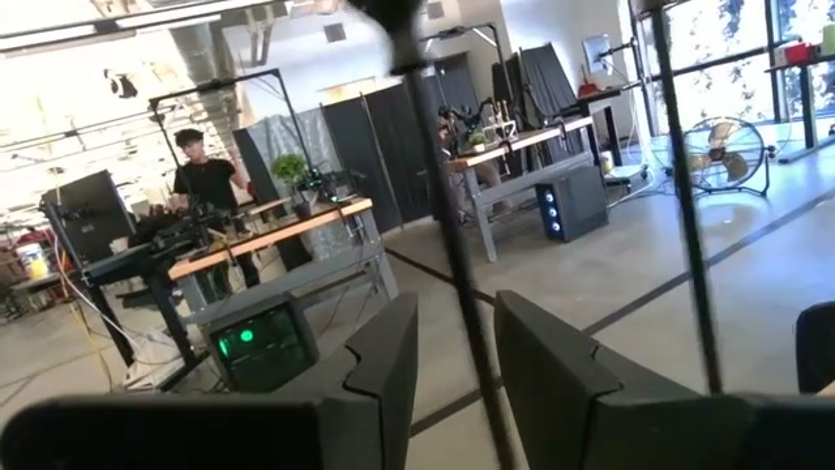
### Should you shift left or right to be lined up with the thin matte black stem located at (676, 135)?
Right.

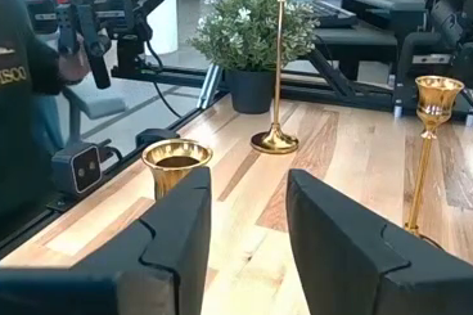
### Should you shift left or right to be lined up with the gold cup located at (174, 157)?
Left.

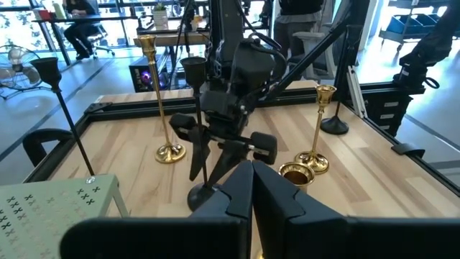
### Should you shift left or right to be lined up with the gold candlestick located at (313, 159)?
Right.

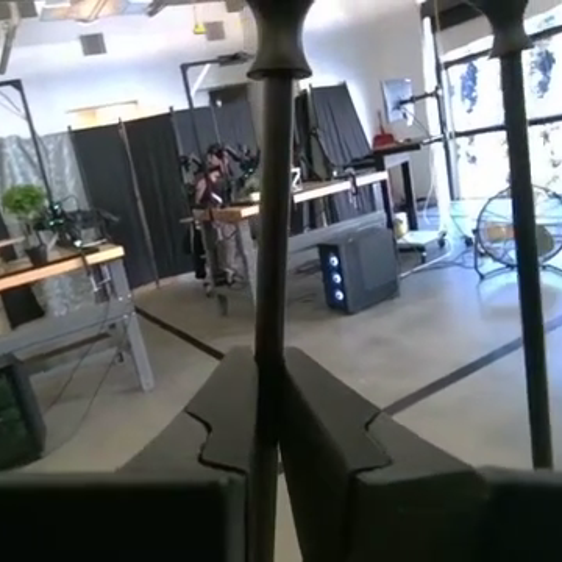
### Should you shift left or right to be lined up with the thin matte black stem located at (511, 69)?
Right.

